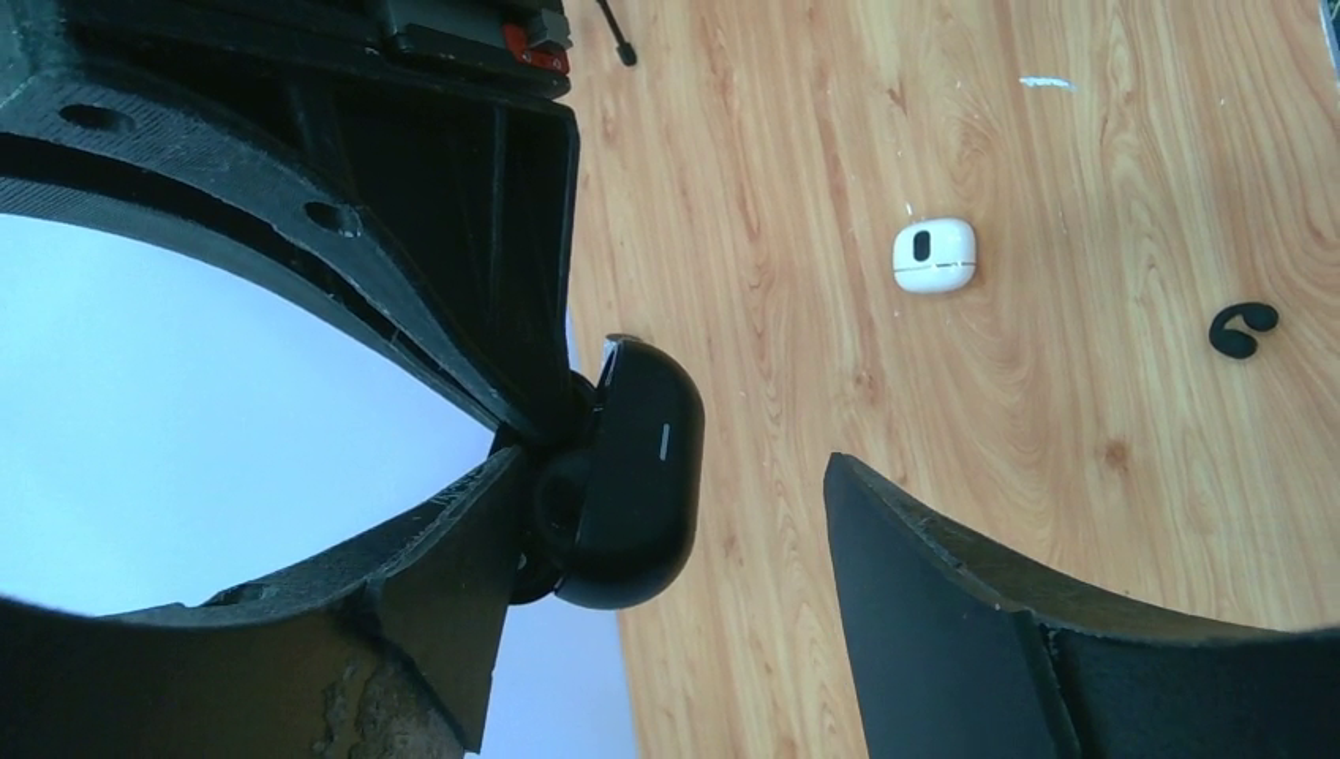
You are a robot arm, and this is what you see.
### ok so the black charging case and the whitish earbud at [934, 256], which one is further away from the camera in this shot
The whitish earbud

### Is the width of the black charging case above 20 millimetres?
Yes

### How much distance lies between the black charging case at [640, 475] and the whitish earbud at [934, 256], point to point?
336 millimetres

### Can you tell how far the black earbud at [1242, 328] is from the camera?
317 millimetres

